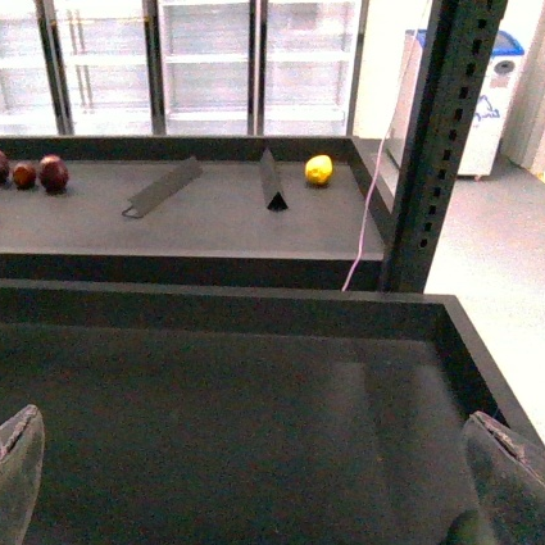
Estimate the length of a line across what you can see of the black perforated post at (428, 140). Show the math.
True size ≈ 7.0 cm
Opposite edges: (408, 135), (461, 150)
Size in pixels = √((461 - 408)² + (150 - 135)²) = 55 px
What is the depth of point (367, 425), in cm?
63.6
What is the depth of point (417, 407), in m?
0.661
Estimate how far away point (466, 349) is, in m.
0.657
